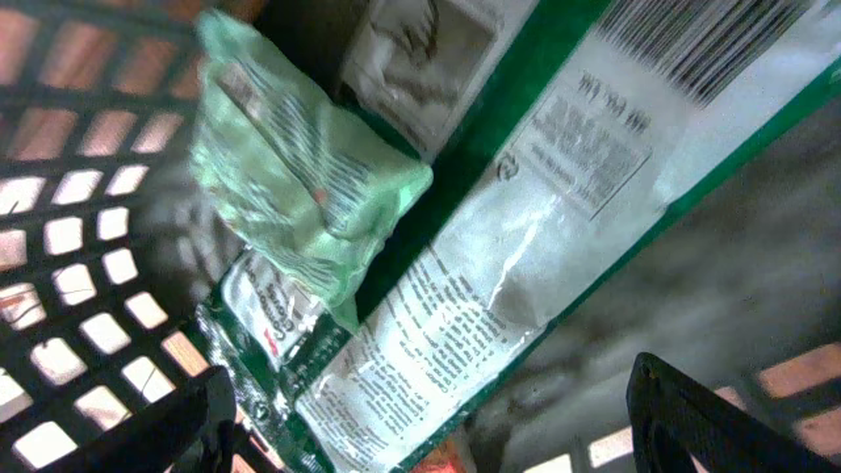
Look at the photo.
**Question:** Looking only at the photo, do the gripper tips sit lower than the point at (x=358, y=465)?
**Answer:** No.

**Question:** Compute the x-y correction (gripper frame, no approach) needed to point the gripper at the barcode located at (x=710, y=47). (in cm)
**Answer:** In the end effector's frame, pointing the fingers straight at the barcode located at (x=710, y=47) calls for a shift of 7.5 centimetres to the right and 6.8 centimetres up.

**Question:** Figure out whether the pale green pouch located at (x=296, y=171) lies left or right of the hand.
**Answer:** Left, I think.

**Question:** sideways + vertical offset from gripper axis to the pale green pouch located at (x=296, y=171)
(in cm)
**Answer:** It's 4.9 centimetres to the left and 2.1 centimetres up in the gripper's frame.

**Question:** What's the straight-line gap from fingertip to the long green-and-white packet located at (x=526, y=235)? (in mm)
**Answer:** About 67 millimetres.

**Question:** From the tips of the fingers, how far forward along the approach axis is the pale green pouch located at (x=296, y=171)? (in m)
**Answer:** 0.094 metres.

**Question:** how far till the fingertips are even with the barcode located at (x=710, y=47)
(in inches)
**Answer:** Something like 1.9 inches.

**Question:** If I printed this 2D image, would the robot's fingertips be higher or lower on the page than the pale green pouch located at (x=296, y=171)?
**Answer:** In the 2D image, the robot's fingertips appear lower than the pale green pouch located at (x=296, y=171).

